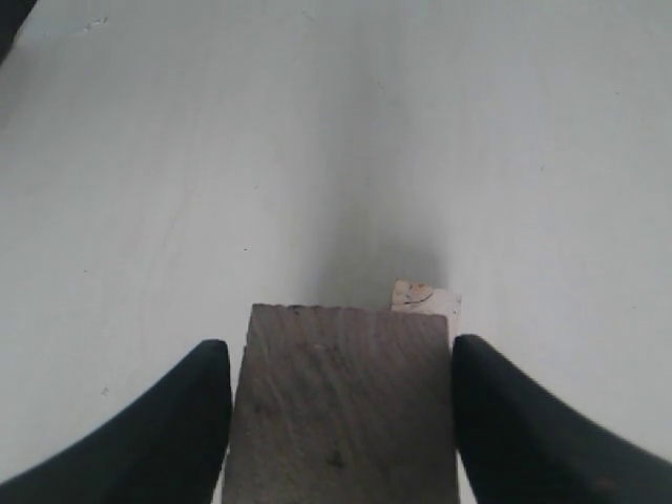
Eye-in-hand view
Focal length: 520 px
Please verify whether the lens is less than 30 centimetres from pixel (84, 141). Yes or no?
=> No
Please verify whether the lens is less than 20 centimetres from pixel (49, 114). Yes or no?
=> No
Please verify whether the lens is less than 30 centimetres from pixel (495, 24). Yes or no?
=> No
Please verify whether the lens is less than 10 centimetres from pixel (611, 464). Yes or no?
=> Yes
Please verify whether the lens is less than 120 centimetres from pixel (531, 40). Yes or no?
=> Yes
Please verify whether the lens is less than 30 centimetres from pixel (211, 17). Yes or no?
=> No
